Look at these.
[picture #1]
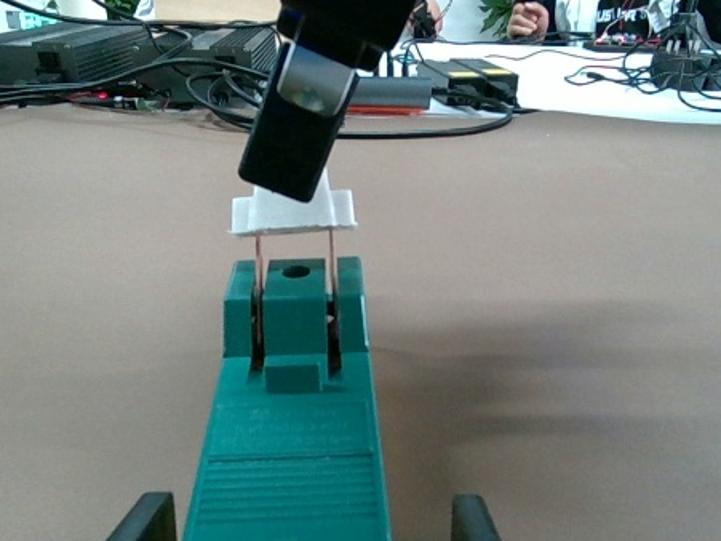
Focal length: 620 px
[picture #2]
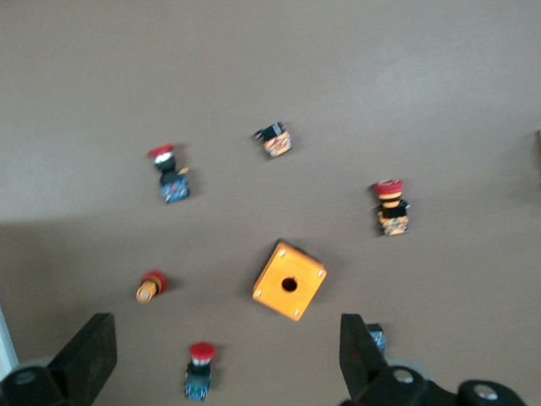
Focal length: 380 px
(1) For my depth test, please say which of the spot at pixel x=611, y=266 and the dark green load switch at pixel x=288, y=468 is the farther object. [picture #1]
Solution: spot at pixel x=611, y=266
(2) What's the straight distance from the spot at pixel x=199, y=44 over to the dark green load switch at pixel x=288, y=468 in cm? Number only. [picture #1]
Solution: 62.0
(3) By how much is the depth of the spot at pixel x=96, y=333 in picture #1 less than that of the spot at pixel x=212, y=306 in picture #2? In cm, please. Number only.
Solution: 33.5
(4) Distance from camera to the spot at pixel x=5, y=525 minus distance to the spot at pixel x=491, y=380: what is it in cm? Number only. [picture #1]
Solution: -6.2
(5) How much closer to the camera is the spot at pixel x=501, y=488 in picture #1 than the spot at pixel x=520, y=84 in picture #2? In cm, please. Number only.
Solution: 36.8
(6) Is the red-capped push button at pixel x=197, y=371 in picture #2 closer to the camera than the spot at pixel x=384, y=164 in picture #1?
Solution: No.
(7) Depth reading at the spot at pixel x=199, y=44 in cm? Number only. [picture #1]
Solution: 67.1
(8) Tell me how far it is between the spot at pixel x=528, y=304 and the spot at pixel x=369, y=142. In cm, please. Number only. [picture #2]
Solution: 35.0
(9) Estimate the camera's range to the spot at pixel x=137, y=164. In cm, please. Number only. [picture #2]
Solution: 55.2
